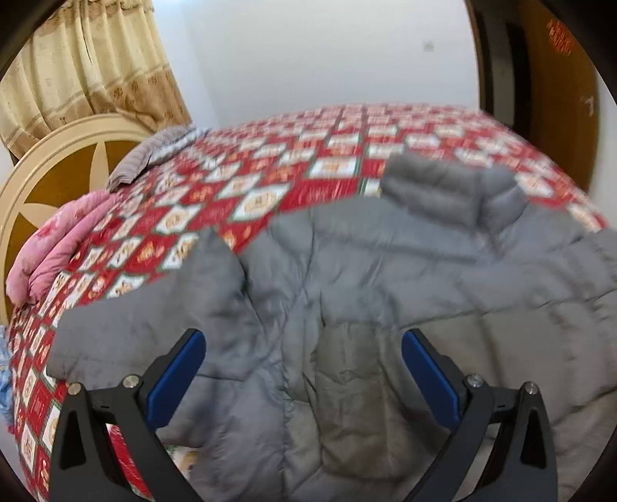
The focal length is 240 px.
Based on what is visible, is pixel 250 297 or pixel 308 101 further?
pixel 308 101

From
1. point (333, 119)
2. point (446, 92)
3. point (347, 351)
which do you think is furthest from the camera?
point (446, 92)

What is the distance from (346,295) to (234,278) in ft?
0.285

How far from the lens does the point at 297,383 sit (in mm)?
133

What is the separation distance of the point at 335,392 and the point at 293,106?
211.2 centimetres

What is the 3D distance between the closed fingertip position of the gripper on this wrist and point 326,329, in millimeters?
31

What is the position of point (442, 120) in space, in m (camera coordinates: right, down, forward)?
(0.452, -0.464, 0.561)

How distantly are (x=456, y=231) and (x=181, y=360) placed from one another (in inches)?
9.47

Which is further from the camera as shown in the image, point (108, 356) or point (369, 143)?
point (369, 143)

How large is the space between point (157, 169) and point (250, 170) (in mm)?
696

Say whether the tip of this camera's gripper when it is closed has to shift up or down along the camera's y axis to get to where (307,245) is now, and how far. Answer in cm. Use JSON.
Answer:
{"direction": "up", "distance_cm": 5.1}

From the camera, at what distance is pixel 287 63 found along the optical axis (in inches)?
55.70

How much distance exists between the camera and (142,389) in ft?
0.194

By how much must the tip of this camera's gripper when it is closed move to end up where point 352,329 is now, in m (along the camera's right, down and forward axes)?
(0.034, 0.009, 0.022)

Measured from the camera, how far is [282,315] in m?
0.169

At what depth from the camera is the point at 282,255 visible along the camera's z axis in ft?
0.675

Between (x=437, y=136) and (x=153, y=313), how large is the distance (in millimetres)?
640

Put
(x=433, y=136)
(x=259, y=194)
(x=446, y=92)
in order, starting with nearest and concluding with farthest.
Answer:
(x=259, y=194)
(x=433, y=136)
(x=446, y=92)

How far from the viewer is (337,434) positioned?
0.351 ft

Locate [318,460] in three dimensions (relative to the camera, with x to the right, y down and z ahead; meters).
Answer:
(0.009, 0.109, 0.098)

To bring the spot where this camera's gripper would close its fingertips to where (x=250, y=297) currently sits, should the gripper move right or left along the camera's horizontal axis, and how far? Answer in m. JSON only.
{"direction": "left", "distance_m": 0.041}

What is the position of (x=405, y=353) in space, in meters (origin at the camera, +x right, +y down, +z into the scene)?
(0.050, 0.044, 0.102)

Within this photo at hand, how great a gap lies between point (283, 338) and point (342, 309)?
0.046 metres

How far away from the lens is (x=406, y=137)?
1.514 feet

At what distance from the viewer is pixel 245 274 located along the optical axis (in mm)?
202

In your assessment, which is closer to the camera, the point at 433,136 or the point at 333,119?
the point at 433,136

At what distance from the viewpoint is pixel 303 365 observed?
0.460 feet
